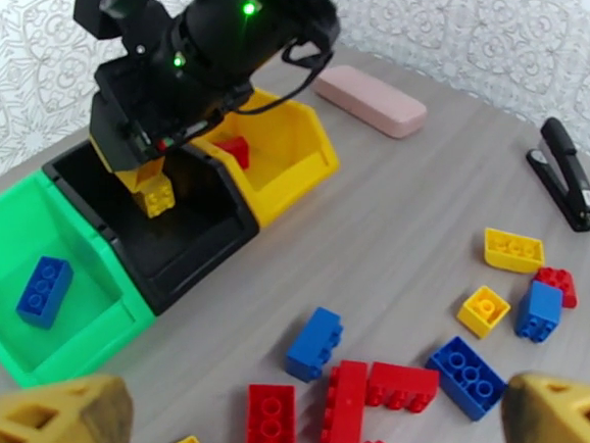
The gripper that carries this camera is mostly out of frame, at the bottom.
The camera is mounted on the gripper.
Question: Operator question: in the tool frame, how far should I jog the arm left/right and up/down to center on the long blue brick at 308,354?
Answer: Left 0.1 cm, then down 13.8 cm.

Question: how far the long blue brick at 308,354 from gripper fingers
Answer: 19.9 cm.

